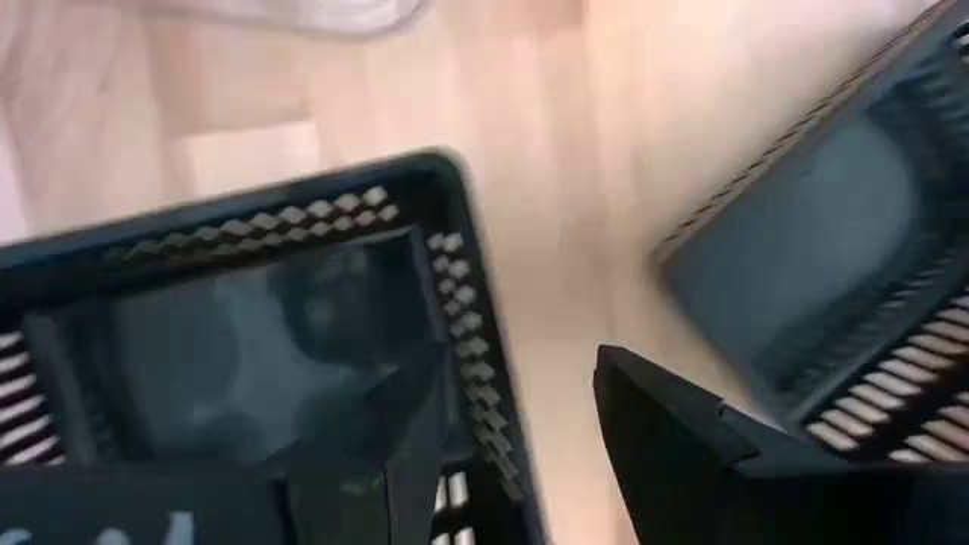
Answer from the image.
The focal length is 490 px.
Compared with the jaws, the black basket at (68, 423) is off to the left.
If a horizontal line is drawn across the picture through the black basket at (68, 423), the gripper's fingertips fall above it.
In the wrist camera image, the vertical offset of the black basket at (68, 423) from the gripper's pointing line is 4.2 centimetres down.
